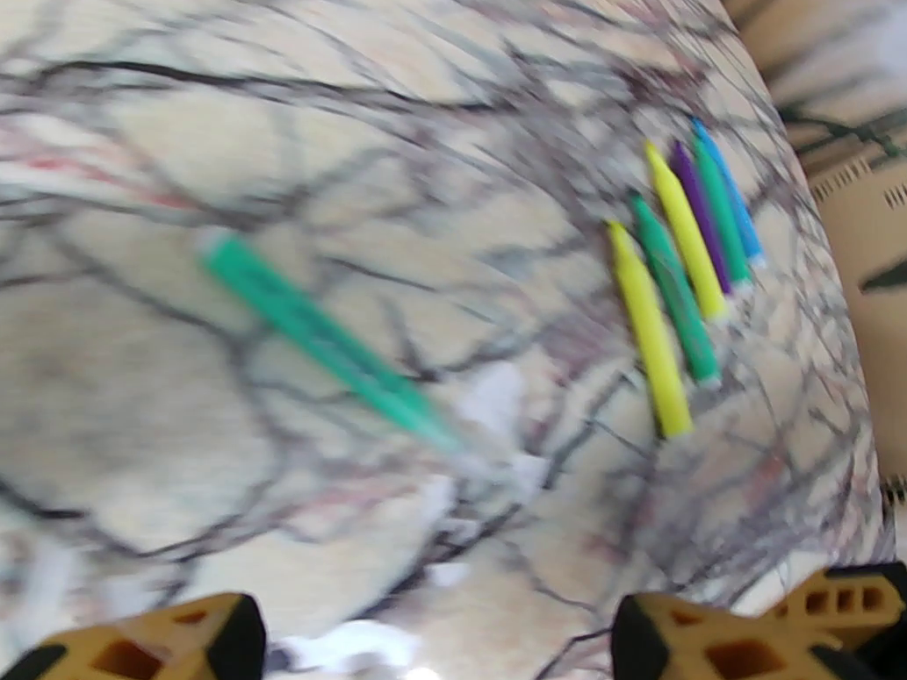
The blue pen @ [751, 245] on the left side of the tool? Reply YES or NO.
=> NO.
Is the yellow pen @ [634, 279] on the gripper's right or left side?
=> Right.
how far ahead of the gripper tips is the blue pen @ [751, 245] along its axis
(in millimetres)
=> Approx. 291mm.
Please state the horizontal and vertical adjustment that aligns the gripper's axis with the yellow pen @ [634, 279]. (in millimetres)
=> 115mm to the right; 25mm down.
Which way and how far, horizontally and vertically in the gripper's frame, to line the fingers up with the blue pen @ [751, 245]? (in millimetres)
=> 242mm to the right; 31mm down.
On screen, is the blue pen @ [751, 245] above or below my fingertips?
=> Above.
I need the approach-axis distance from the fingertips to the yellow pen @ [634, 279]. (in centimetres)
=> Approx. 20.7cm.
